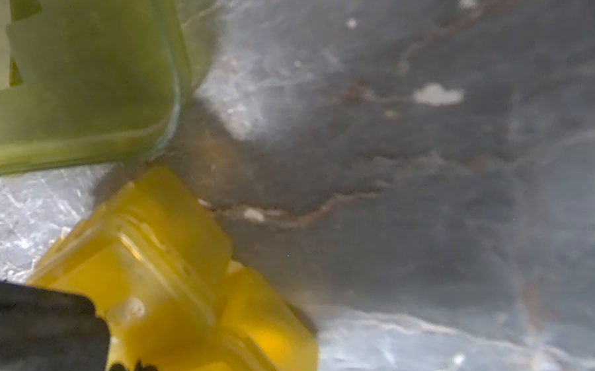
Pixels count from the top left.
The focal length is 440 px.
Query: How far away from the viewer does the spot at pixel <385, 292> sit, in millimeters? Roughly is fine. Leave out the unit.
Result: 108
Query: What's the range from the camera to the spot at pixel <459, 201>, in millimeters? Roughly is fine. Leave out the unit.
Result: 95
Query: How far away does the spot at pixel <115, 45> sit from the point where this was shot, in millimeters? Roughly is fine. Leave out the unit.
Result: 82
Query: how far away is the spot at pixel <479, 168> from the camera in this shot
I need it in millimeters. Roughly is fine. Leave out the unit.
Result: 91
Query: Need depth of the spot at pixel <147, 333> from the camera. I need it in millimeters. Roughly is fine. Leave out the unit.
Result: 88
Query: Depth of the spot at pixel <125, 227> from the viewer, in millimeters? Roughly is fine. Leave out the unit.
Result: 80
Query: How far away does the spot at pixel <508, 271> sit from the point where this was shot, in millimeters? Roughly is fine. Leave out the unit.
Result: 101
